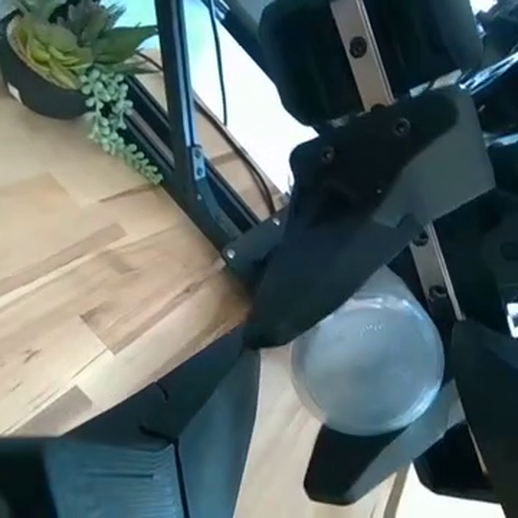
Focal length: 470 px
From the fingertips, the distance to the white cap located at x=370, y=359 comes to 0.2 inches.
